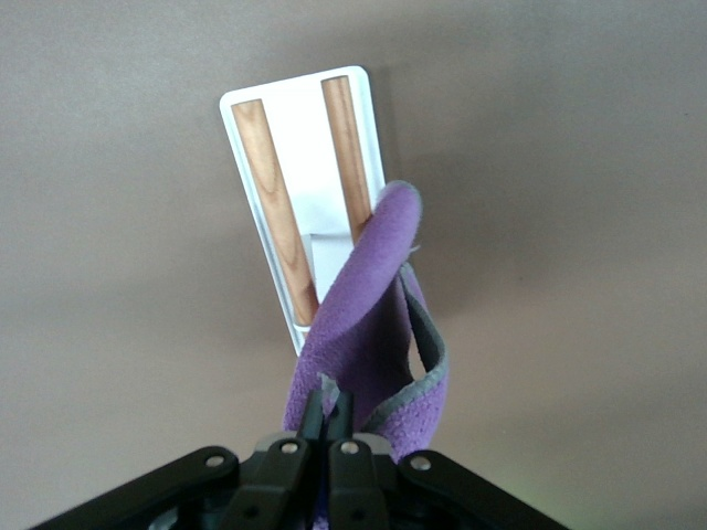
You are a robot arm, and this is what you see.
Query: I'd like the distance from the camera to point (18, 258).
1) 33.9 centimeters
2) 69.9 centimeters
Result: 1) 33.9 centimeters
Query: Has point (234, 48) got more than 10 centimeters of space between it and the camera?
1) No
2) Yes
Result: 2) Yes
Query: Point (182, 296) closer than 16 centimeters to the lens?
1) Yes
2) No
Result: 2) No
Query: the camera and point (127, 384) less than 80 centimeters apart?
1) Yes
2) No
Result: 1) Yes
